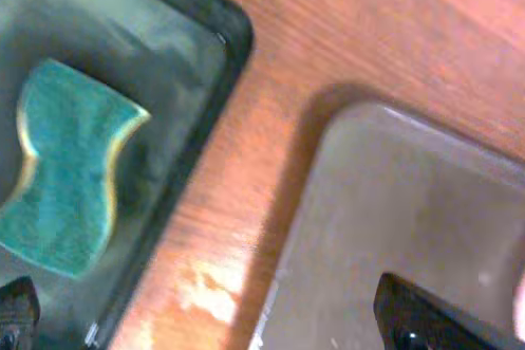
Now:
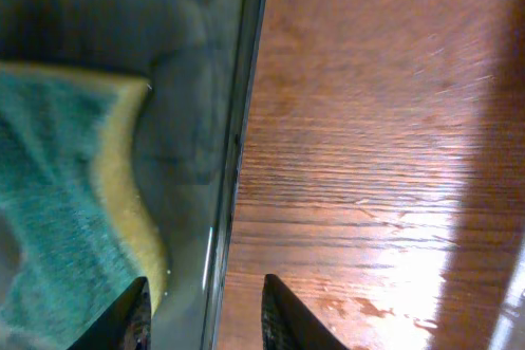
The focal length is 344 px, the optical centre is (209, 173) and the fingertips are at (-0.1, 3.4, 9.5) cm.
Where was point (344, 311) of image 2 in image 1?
[195, 281]
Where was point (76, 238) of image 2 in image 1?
[77, 184]
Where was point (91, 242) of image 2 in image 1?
[84, 190]
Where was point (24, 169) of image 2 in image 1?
[69, 132]
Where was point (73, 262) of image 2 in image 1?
[68, 199]
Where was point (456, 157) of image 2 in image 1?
[267, 199]
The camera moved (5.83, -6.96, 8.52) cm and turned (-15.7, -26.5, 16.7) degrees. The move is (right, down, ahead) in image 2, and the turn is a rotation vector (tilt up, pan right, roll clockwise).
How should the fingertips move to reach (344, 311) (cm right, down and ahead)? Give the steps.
Same point in image 1: (195, 281)
Lens distortion: small
Corrected for the turn = (195, 281) rotated by (15.7, 26.5, -16.7) degrees = (380, 164)
Shift in y = 164 - 311 = -147 px
Pixels from centre = 164 - 173 = -9 px
Depth = (focal length * move down - pixels from centre * move ahead) / shift = (344 * (-6.96) - (-9) * 8.52) / (-147) = (-2394.24 - (-76.68)) / (-147) = -2317.56 / (-147) = 15.8 cm
Right of the camera = (x - centre x) * depth / focal length = (344 - 209) * 15.8 / 344 = 6.2 cm
Down from the camera = (y - centre y) * depth / focal length = (311 - 173) * 15.8 / 344 = 6.3 cm
From the fingertips = (right, down, depth) - fingertips = (6.2, 6.3, 15.8) - (-0.1, 3.4, 9.5) = (6.3, 2.9, 6.3) cm
Is that point where the fingertips would close? no
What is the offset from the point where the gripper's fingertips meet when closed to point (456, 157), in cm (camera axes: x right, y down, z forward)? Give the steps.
Same point in image 1: (267, 199)
Lens distortion: small
Corrected for the turn = (267, 199) rotated by (15.7, 26.5, -16.7) degrees = (454, 48)
Shift in y = 48 - 157 = -109 px
Pixels from centre = 48 - 173 = -125 px
Depth = (focal length * move down - pixels from centre * move ahead) / shift = (344 * (-6.96) - (-125) * 8.52) / (-109) = (-2394.24 - (-1065)) / (-109) = -1329.24 / (-109) = 12.2 cm
Right of the camera = (x - centre x) * depth / focal length = (456 - 209) * 12.2 / 344 = 8.8 cm
Down from the camera = (y - centre y) * depth / focal length = (157 - 173) * 12.2 / 344 = -0.6 cm
From the fingertips = (right, down, depth) - fingertips = (8.8, -0.6, 12.2) - (-0.1, 3.4, 9.5) = (8.9, -4.0, 2.7) cm
Is that point where the fingertips would close? no
